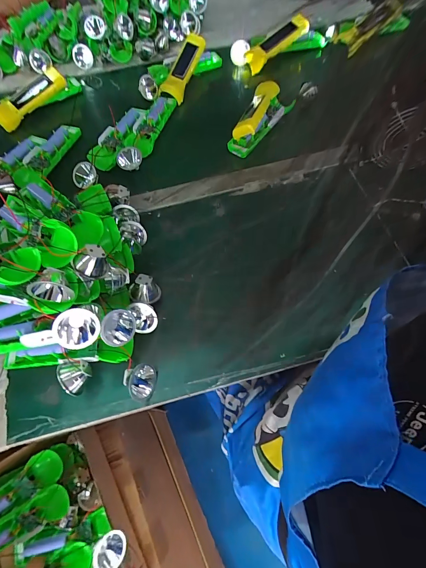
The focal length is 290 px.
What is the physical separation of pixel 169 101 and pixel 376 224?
45.7 cm

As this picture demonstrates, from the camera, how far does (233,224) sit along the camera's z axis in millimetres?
462

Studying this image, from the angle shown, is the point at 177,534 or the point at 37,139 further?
the point at 177,534

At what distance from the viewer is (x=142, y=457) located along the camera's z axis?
0.784 meters

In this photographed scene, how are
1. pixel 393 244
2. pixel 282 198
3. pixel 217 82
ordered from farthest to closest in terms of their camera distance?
pixel 217 82 > pixel 282 198 > pixel 393 244

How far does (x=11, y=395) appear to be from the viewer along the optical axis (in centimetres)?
36.3

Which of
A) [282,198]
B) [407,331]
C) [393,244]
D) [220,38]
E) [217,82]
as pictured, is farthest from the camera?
[220,38]

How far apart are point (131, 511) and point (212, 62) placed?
89.6 centimetres

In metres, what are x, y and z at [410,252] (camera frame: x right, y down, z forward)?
(0.285, -0.045, 0.410)

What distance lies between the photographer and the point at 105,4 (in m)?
0.605

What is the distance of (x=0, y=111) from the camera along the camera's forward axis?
1.881ft

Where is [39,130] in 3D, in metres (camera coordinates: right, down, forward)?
(-0.375, -0.332, 0.616)

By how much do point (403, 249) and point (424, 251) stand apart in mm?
27

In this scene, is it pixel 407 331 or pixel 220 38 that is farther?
pixel 220 38

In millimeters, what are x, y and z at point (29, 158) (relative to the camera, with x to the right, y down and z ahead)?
(-329, -224, 511)

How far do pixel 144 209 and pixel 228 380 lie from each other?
0.297m

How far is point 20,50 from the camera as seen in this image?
0.632 metres

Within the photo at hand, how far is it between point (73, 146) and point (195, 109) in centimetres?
26.8

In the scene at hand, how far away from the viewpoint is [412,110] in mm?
407

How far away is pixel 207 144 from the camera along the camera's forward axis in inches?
27.50

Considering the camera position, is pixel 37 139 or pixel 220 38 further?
pixel 220 38

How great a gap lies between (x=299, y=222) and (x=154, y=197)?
24.3 centimetres

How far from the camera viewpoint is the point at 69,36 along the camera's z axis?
0.657 meters
